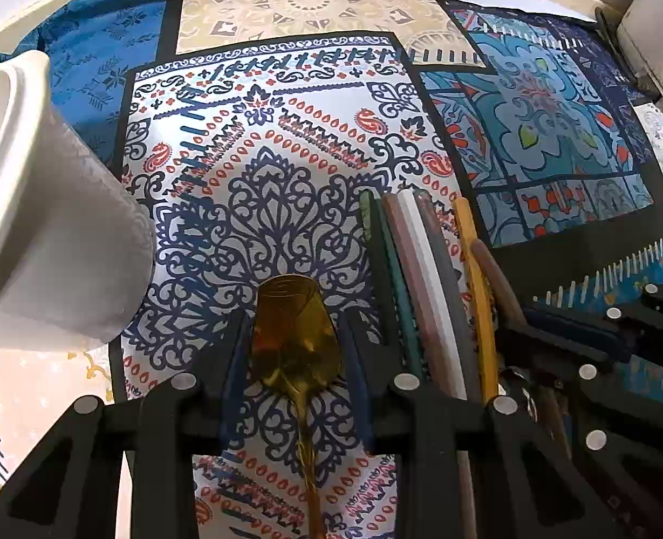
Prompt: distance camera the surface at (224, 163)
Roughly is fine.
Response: Depth: 14 centimeters.

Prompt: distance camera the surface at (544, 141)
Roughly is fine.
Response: Depth: 17 centimeters.

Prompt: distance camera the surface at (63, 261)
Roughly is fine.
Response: Depth: 7 centimeters.

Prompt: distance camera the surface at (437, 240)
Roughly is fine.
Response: Depth: 14 centimeters.

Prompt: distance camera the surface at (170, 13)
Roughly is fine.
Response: Depth: 17 centimeters.

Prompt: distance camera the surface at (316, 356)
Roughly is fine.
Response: Depth: 12 centimeters.

